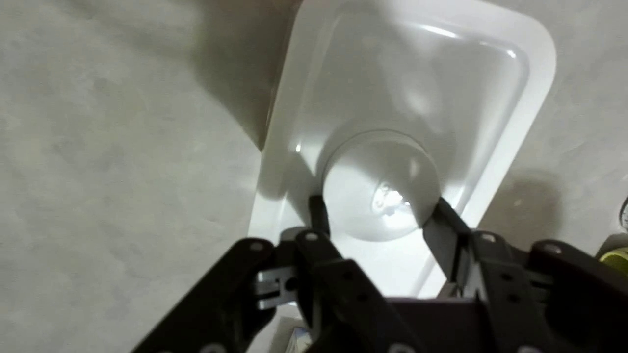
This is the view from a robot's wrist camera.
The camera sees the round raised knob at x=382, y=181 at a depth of 0.157 meters.
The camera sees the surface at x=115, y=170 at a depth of 0.321 meters.
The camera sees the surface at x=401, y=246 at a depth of 0.190 meters.
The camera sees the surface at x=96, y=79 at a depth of 0.283 meters.
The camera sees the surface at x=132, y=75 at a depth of 0.285 meters.
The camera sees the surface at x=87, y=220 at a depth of 0.340 meters.
